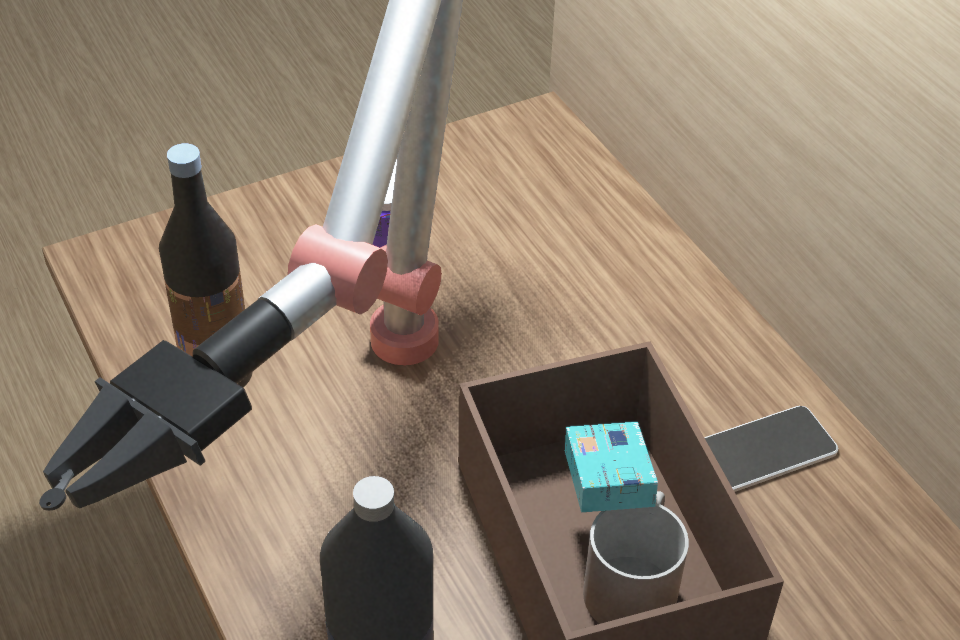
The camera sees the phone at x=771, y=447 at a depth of 1.5 metres.
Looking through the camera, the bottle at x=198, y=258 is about 1.4 metres away.
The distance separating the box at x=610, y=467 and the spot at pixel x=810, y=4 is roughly 0.5 metres.
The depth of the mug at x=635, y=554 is 1.4 metres.
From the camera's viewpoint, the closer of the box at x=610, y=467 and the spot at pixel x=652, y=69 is the box at x=610, y=467.
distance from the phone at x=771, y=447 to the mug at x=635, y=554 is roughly 0.2 metres
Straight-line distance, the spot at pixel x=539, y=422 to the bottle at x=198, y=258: 0.4 metres.
